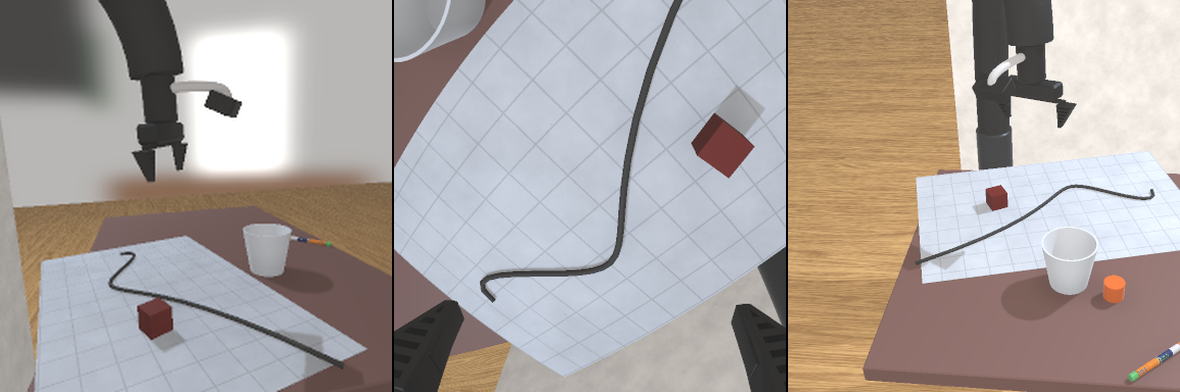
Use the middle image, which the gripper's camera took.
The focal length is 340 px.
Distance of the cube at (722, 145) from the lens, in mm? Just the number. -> 249
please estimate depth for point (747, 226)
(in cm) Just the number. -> 31.5
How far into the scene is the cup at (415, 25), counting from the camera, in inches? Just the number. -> 9.7
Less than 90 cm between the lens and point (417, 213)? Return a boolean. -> True
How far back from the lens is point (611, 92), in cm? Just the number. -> 27.7
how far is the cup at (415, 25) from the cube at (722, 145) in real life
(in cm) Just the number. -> 28.3
